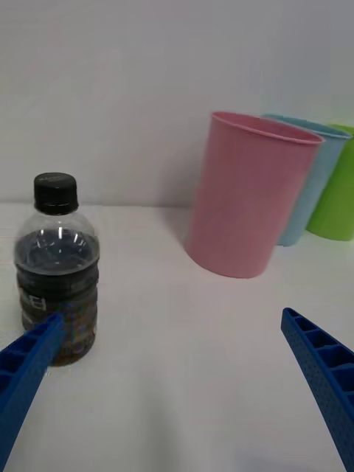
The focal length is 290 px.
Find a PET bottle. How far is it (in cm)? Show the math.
Location: (57, 270)
Opposite edges: (16, 269), (98, 269)
Size in the image = 98 - 16 = 82 px
True size: about 6.4 cm
Depth = focal length * true size / size in the image = 290 * 6.4 / 82 = 22.6 cm
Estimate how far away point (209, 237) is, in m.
0.444
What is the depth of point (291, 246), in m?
0.597
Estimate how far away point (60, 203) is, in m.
0.217
